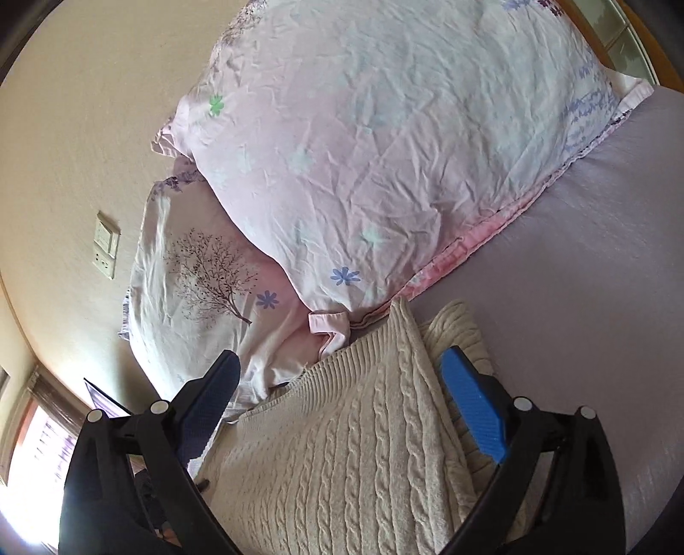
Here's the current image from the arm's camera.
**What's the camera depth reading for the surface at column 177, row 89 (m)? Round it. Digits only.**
0.26

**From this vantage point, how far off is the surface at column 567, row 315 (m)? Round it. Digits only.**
0.11

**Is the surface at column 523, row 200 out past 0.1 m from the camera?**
yes

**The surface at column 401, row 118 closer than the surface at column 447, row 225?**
yes

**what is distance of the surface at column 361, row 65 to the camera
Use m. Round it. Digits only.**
0.13

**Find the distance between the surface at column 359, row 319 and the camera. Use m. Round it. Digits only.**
0.27

